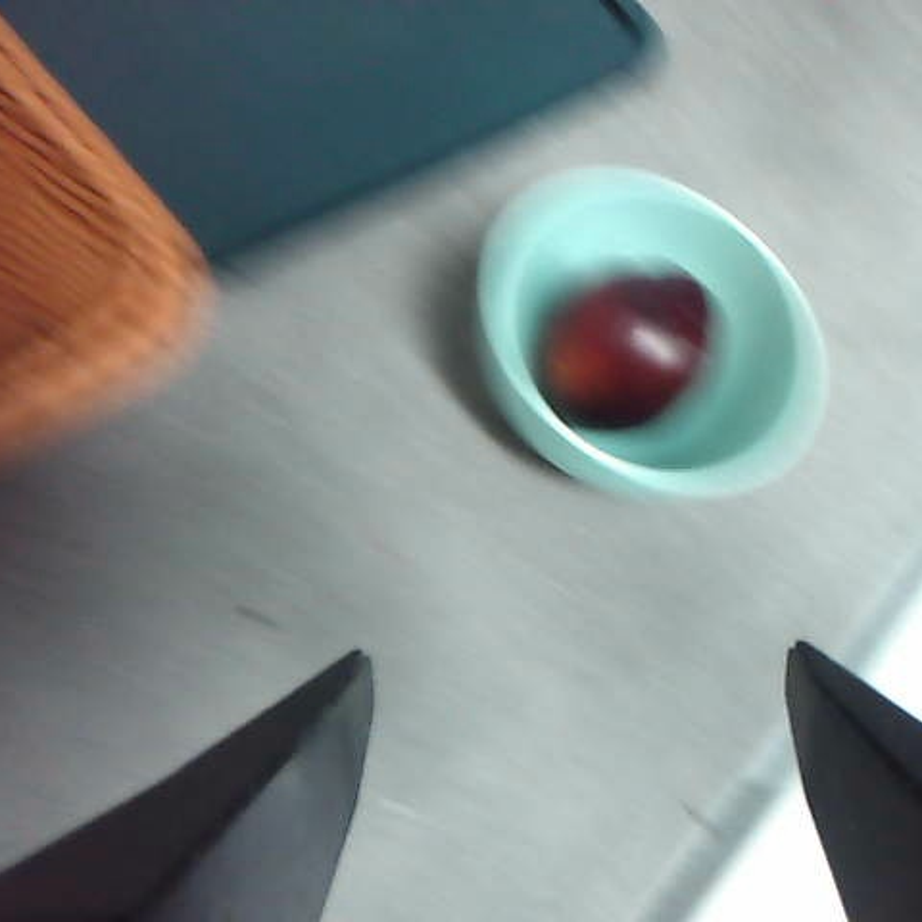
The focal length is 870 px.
> Seen in the photo, is the bowl located at column 761, row 412 positioned left or right of the plum located at column 621, row 346?
Right
> Hey, can you tell me if the plum located at column 621, row 346 is wider than 5in?
No
